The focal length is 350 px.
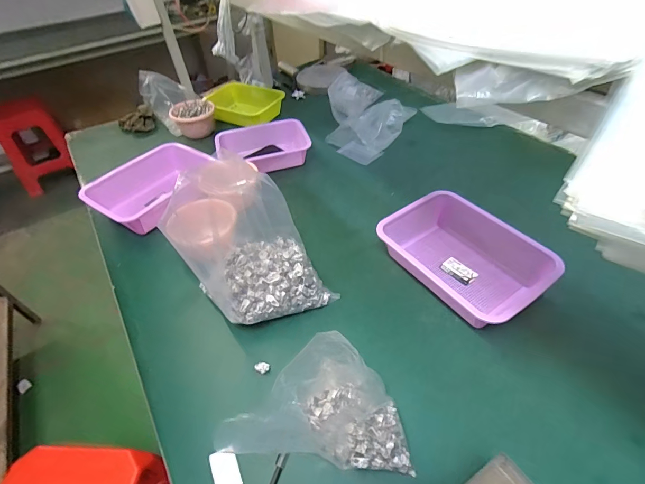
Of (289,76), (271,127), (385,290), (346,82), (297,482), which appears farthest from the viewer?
(289,76)

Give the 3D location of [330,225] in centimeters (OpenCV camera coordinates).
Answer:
(2.0, -4.1, 84.8)

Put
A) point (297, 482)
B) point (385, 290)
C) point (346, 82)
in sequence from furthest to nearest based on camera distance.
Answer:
point (346, 82) > point (385, 290) > point (297, 482)

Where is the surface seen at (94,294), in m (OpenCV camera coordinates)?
(-1.138, 0.263, 1.739)

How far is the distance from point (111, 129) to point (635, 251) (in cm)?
138.0

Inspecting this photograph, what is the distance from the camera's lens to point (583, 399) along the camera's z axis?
1.773ft

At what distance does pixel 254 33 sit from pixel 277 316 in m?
1.107

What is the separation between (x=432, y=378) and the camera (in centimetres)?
57.9

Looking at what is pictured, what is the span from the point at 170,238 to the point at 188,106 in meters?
0.606

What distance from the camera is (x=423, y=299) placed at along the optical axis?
684 mm

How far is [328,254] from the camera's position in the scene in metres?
0.778

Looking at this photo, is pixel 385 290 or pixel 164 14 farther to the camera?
pixel 164 14

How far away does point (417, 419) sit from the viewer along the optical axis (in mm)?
537

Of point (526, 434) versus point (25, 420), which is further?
point (25, 420)

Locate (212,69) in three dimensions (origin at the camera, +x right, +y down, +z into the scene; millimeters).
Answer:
(-792, -1241, 2505)

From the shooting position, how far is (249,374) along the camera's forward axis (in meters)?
0.600

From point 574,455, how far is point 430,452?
20.2cm

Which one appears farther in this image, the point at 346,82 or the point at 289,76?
the point at 289,76

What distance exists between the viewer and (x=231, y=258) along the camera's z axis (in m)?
0.682

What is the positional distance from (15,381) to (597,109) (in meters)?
1.722

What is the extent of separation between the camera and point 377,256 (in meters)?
0.769

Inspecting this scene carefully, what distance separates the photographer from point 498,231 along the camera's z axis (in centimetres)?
70.5

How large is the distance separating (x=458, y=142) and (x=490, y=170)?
0.560ft
